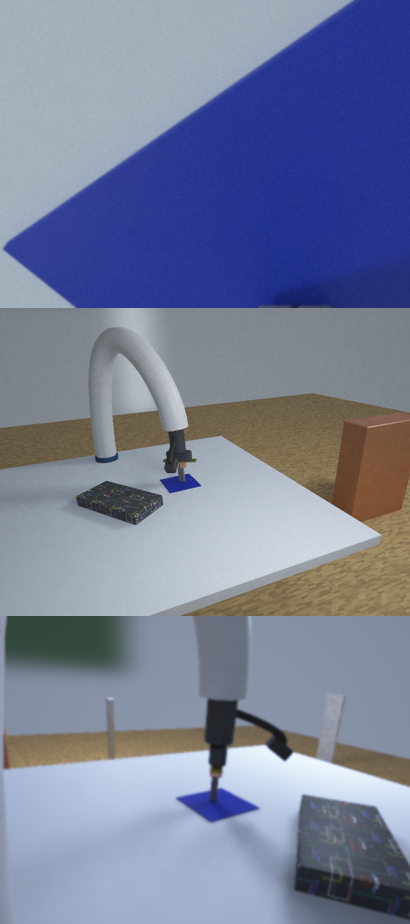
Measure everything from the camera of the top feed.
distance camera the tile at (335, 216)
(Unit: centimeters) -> Approx. 11.1 cm
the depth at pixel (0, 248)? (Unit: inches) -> Approx. 5.2 in
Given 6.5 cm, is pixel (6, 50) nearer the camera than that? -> No
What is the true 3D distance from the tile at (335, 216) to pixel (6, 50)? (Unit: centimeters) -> Approx. 7.3 cm
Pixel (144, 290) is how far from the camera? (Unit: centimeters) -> Approx. 12.9 cm
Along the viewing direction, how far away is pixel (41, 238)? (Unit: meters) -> Approx. 0.125 m
